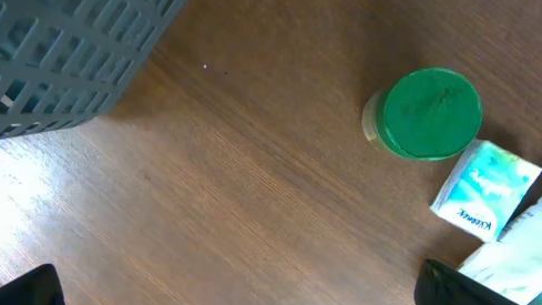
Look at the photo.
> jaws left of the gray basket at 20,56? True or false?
false
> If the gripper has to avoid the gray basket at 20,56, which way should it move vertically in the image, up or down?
down
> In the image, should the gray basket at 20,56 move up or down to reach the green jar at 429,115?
down
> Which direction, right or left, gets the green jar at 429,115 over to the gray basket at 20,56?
left
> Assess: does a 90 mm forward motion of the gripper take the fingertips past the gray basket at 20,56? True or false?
false
